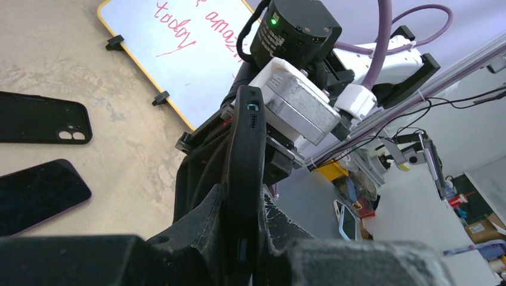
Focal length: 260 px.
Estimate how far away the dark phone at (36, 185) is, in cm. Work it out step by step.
Real size ~ 6.9 cm
Endpoints: (31, 167), (47, 219)
Size in pixels = sqrt((47 - 31)**2 + (219 - 167)**2) = 54 px
Depth = focal length * real size / size in pixels = 260 * 6.9 / 54 = 33.2 cm
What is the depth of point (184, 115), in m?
0.56
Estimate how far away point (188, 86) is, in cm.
55.9
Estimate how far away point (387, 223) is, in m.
2.80
